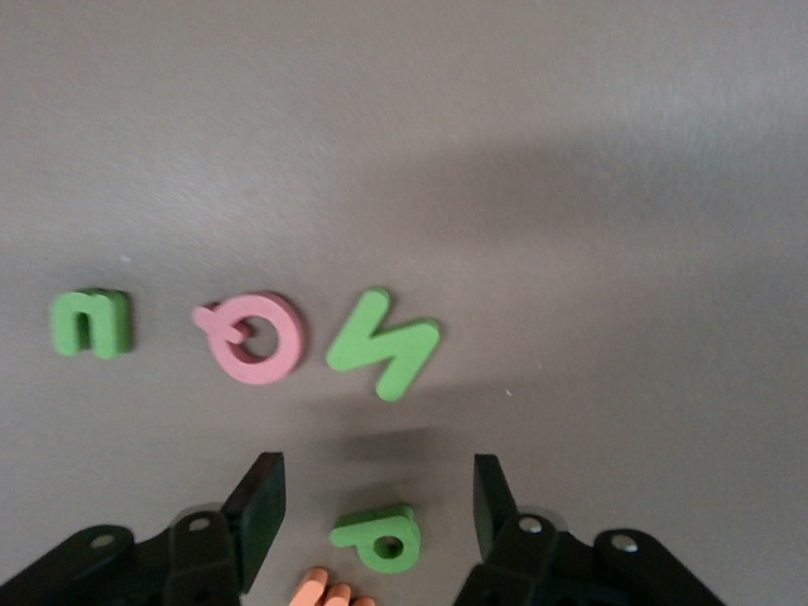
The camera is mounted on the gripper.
- With the gripper opened to 2cm, will the pink letter at column 220, row 321 fit between the fingers? Return a boolean.
= false
- what's the real distance the pink letter at column 220, row 321 to the green n-shaped foam letter at column 89, row 318
Answer in cm. Leave out the unit.
= 5.3
